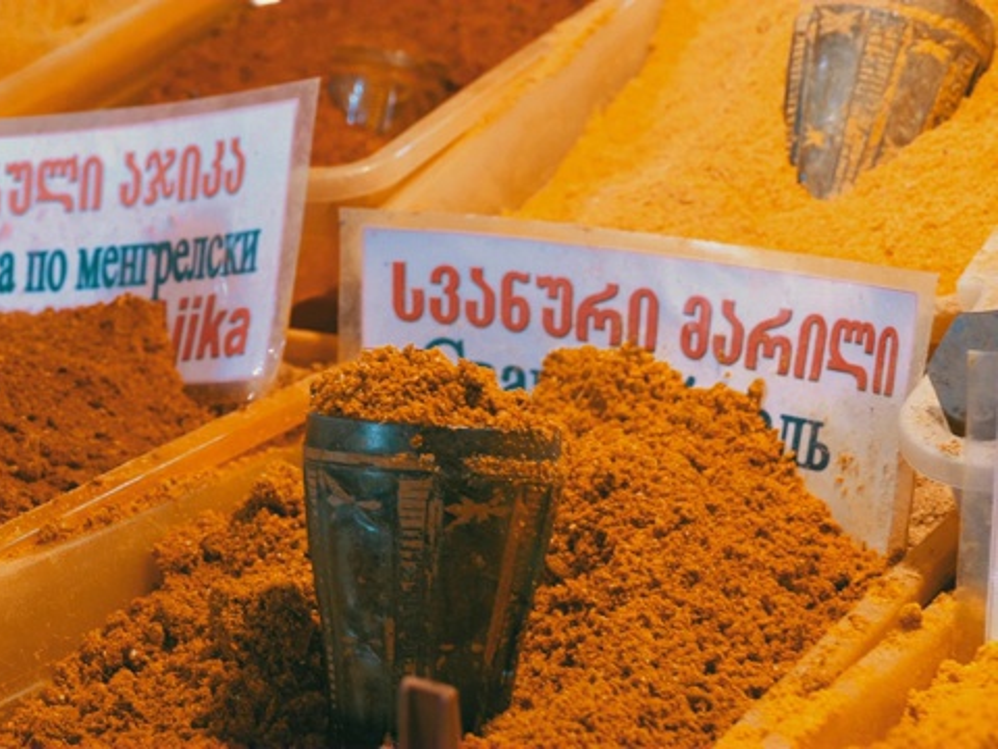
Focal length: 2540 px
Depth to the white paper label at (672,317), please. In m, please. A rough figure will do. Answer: 0.87
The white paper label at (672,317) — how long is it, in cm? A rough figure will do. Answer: 20
